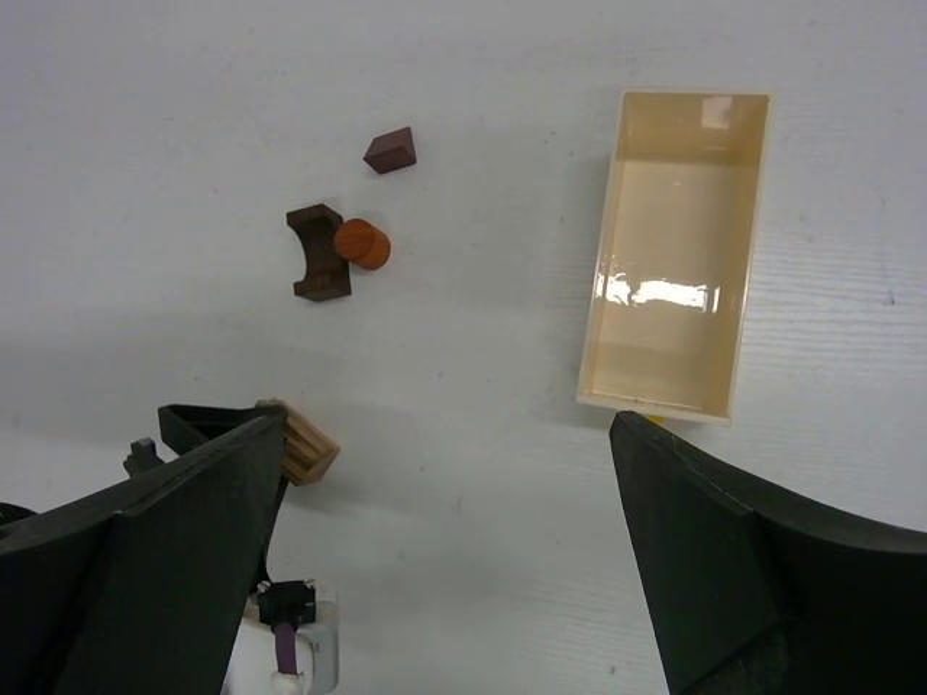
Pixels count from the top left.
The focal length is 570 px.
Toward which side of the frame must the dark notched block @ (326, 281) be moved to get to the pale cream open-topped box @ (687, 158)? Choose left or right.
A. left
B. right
B.
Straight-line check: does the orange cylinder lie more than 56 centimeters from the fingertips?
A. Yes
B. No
B.
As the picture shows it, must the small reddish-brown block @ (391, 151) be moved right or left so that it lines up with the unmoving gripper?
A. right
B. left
A.
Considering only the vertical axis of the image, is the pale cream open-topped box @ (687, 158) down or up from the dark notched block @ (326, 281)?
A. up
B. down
A.
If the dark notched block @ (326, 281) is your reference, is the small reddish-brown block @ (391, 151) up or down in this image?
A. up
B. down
A.
